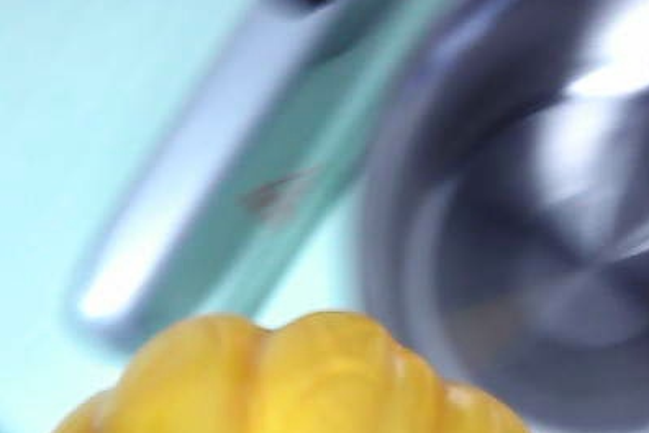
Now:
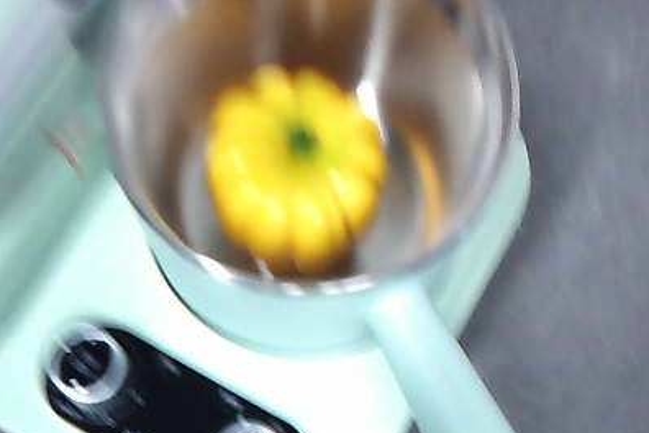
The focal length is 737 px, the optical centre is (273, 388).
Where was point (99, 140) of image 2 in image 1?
[305, 169]
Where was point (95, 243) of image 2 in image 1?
[290, 296]
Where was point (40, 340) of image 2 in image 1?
hidden
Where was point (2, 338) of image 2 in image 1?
hidden
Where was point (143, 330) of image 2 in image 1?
hidden
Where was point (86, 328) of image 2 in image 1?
hidden
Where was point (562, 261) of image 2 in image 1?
out of view
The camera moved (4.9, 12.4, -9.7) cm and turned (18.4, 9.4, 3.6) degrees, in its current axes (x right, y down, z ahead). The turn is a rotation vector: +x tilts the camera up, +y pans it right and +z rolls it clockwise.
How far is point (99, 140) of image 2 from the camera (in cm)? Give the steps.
Same point in image 1: (305, 169)
Lens distortion: small
With the camera's turn undone = (305, 169) rotated by (-18.4, -9.4, -3.6) degrees = (178, 414)
Shift in y = 414 − 140 = 274 px
Pixels from centre = 414 − 388 = 26 px
Depth = (focal length × move down − pixels from centre × move ahead) / shift = (737 × 12.4 − 26 × (-9.7)) / 274 = (9138.8 − (-252.2)) / 274 = 9391 / 274 = 34.3 cm
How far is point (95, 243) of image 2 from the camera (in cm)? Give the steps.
Same point in image 1: (290, 296)
Lens distortion: small
With the camera's turn undone = (290, 296) rotated by (-18.4, -9.4, -3.6) degrees = (169, 539)
Shift in y = 539 − 243 = 296 px
Pixels from centre = 539 − 388 = 151 px
Depth = (focal length × move down − pixels from centre × move ahead) / shift = (737 × 12.4 − 151 × (-9.7)) / 296 = (9138.8 − (-1464.7)) / 296 = 10603.5 / 296 = 35.8 cm
